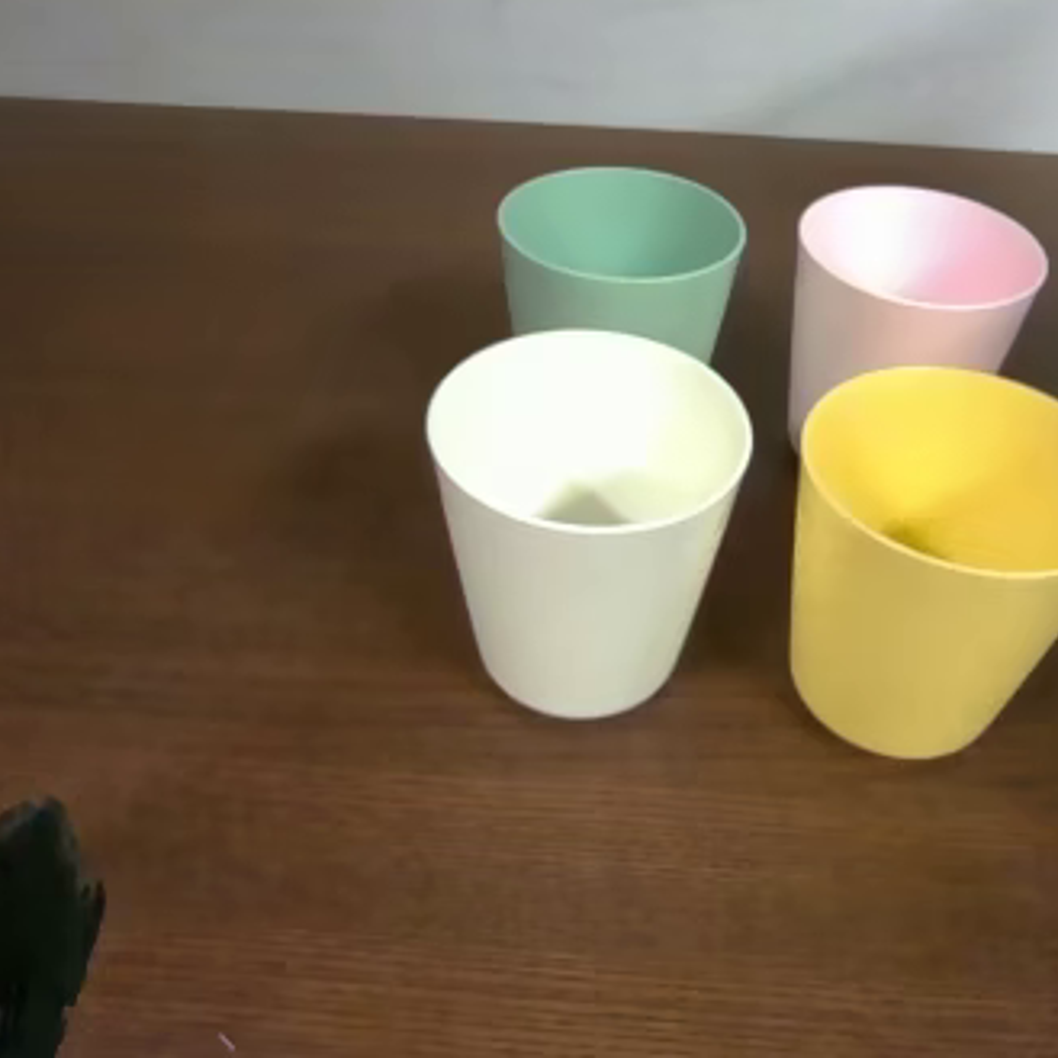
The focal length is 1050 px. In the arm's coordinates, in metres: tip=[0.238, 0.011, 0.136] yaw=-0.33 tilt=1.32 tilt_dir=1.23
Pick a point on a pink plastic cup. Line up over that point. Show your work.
Pink plastic cup: at (921, 268)
Going straight down, the gripper lands: below the image
Gap right in the image ≈ 0.114 m
Gap up in the image ≈ 0.273 m
Image right, in the arm's axes = (cos(yaw), sin(yaw)) = (cos(-0.33), sin(-0.33)) = (0.946, -0.324)
Image up, in the arm's axes = (-sin(yaw), cos(yaw)) = (0.324, 0.946)
Move = gap right × image right + gap up × image up = 0.114 × (0.946, -0.324) + 0.273 × (0.324, 0.946) = (0.196, 0.221) m
New position = tip + move = (0.238, 0.011) + (0.196, 0.221) = (0.434, 0.232) m
Distance to move = √(0.196² + 0.221²) = 0.295 m
Lined up before the move (within 0.02 m)? 0.295 ≥ 0.02, so no
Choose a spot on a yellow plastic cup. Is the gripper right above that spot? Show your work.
Yellow plastic cup: at (969, 490)
Going straight down, the gripper lands: below the image
Gap right in the image ≈ 0.106 m
Gap up in the image ≈ 0.168 m
Image right, in the arm's axes = (cos(yaw), sin(yaw)) = (cos(-0.33), sin(-0.33)) = (0.946, -0.324)
Image up, in the arm's axes = (-sin(yaw), cos(yaw)) = (0.324, 0.946)
Move = gap right × image right + gap up × image up = 0.106 × (0.946, -0.324) + 0.168 × (0.324, 0.946) = (0.155, 0.125) m
New position = tip + move = (0.238, 0.011) + (0.155, 0.125) = (0.393, 0.136) m
Distance to move = √(0.155² + 0.125²) = 0.199 m
Lined up (within 0.02 m)? 0.199 ≥ 0.02, so no
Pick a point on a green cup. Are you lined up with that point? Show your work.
Green cup: at (619, 236)
Going straight down, the gripper lands: below the image
Gap right in the image ≈ 0.010 m
Gap up in the image ≈ 0.285 m
Image right, in the arm's axes = (cos(yaw), sin(yaw)) = (cos(-0.33), sin(-0.33)) = (0.946, -0.324)
Image up, in the arm's axes = (-sin(yaw), cos(yaw)) = (0.324, 0.946)
Move = gap right × image right + gap up × image up = 0.010 × (0.946, -0.324) + 0.285 × (0.324, 0.946) = (0.102, 0.266) m
New position = tip + move = (0.238, 0.011) + (0.102, 0.266) = (0.340, 0.277) m
Distance to move = √(0.102² + 0.266²) = 0.285 m
Lined up (within 0.02 m)? 0.285 ≥ 0.02, so no
